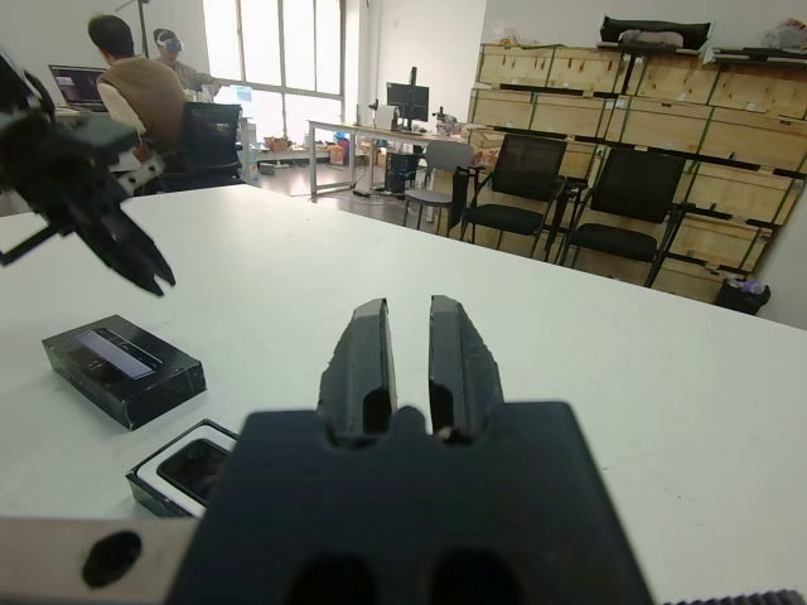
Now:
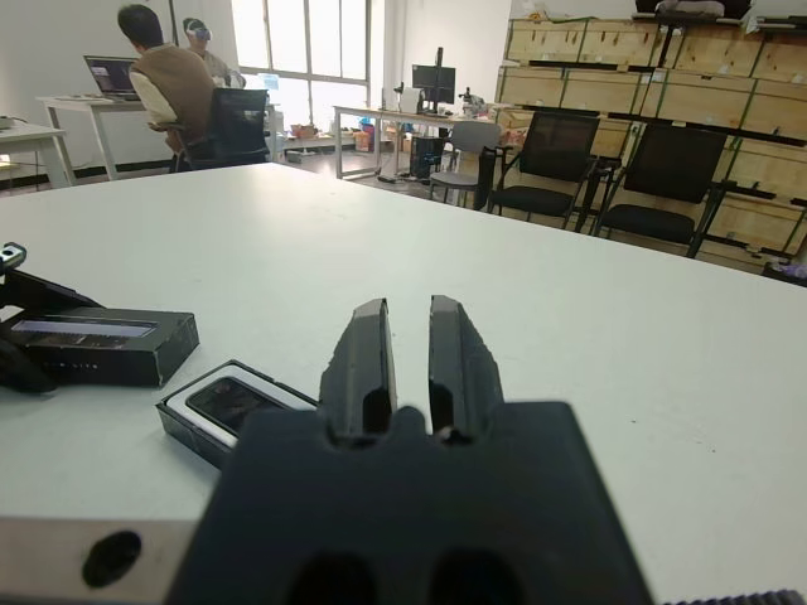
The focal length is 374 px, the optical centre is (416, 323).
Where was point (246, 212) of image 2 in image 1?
[218, 240]
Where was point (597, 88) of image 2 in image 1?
[564, 112]
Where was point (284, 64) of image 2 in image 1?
[257, 77]
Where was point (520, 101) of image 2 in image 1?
[491, 122]
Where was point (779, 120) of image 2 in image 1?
[735, 145]
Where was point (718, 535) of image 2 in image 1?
[681, 586]
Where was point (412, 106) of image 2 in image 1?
[387, 123]
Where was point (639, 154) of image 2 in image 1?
[605, 176]
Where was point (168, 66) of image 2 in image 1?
[138, 78]
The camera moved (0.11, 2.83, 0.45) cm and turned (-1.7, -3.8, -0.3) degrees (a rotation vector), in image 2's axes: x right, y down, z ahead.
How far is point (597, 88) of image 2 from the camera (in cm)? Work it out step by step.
Match in image 1: (564, 112)
Lens distortion: small
With the camera's turn undone = (564, 112) rotated by (1.7, 3.8, 0.3) degrees = (598, 91)
Disparity in y = 91 - 88 = 3 px, too small to triangulate
Depth by eye ~ 252.2 cm
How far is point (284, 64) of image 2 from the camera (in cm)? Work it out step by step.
Match in image 1: (257, 77)
Lens distortion: small
With the camera's turn undone = (257, 77) rotated by (1.7, 3.8, 0.3) degrees = (284, 67)
Disparity in y = 67 - 64 = 3 px, too small to triangulate
Depth by eye ~ 391.3 cm
